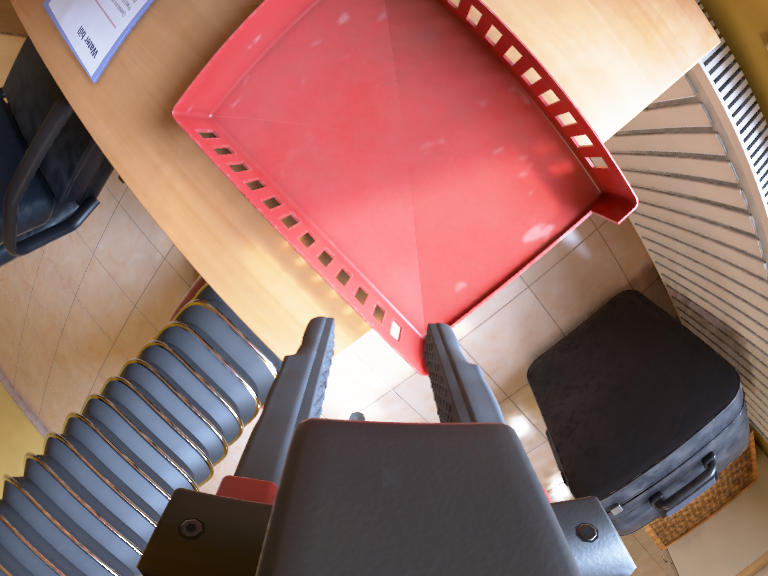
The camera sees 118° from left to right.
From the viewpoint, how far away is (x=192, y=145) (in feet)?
1.14

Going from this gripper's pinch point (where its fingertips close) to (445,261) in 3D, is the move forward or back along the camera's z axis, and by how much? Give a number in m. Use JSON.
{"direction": "forward", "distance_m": 0.195}

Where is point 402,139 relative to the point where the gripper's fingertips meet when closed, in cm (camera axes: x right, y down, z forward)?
(1.9, -15.9, 16.0)

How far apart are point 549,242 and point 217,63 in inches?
13.99

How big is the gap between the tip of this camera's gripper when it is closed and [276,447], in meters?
0.09

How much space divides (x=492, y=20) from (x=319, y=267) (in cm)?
25.5

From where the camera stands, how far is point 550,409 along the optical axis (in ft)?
3.11

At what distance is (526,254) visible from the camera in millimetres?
352

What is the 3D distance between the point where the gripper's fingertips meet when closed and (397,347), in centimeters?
17.1

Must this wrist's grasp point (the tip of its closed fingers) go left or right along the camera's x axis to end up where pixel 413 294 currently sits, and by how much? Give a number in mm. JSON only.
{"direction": "right", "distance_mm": 32}

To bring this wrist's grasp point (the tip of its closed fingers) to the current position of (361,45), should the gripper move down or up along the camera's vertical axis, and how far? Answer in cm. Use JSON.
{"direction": "up", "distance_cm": 24.9}

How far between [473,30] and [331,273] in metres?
0.26

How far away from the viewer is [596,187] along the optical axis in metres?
0.32

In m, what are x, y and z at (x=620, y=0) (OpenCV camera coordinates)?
(0.245, -0.298, 0.250)

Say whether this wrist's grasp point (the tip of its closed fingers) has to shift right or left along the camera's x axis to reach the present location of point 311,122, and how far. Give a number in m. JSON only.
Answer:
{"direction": "left", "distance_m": 0.067}

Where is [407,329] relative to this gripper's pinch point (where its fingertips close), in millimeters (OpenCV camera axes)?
(26, 20, 212)

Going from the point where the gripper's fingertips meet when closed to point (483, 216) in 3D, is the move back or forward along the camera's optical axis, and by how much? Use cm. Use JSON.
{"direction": "forward", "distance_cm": 17.7}

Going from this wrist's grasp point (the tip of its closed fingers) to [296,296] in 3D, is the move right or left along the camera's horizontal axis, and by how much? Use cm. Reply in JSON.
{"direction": "left", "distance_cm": 9.3}

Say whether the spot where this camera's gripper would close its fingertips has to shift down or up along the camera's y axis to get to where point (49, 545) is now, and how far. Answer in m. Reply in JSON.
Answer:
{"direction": "down", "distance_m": 0.402}

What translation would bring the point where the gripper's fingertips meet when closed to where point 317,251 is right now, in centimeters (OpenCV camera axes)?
(-5.9, -5.5, 16.8)
